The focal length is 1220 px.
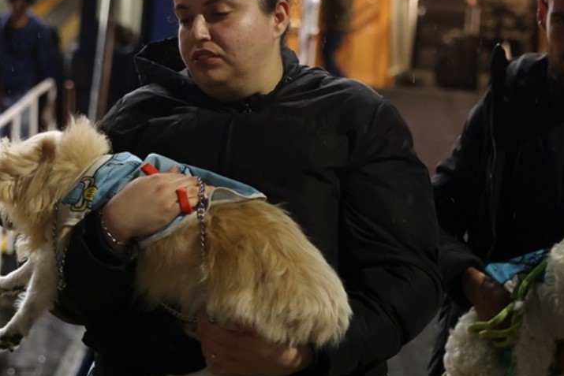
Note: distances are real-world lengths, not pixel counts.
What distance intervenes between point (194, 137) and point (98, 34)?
1.82 m

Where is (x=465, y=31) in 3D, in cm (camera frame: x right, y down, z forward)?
(50, -43, 331)

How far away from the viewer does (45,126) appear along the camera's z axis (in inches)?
398

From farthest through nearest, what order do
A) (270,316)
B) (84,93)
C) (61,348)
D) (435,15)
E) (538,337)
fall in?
(61,348) → (84,93) → (435,15) → (538,337) → (270,316)

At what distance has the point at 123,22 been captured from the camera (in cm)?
368

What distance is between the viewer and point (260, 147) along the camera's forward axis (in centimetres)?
202

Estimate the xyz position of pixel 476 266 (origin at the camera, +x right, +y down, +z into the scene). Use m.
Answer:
(0.43, 0.17, 2.65)

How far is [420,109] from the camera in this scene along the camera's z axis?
3.39 meters

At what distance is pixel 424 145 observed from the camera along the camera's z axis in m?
3.39

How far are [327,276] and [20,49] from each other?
25.7 feet

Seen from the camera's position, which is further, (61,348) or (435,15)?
(61,348)

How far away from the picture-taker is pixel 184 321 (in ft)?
6.58

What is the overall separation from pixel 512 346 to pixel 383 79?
94 cm

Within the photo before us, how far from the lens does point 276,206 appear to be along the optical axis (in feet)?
6.45

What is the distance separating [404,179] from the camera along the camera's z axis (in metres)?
2.01

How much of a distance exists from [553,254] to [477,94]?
0.99m

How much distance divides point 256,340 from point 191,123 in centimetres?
40

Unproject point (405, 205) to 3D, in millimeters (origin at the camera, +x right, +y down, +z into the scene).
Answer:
(202, 29, 1999)

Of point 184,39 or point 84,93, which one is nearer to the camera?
point 184,39

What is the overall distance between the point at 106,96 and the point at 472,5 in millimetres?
1135

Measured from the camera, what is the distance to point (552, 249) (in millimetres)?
2490

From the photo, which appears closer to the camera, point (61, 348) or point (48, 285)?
point (48, 285)

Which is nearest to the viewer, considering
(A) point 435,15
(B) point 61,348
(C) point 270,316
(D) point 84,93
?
(C) point 270,316
